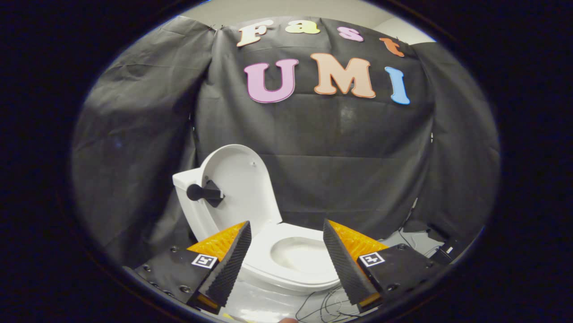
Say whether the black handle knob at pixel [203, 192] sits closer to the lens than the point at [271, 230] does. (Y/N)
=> Y
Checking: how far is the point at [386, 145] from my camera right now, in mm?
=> 688 mm
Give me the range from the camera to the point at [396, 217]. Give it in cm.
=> 79.0 cm
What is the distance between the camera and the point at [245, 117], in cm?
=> 71.3 cm
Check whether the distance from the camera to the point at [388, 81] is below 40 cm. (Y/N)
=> N
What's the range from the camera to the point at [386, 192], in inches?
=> 29.8 in
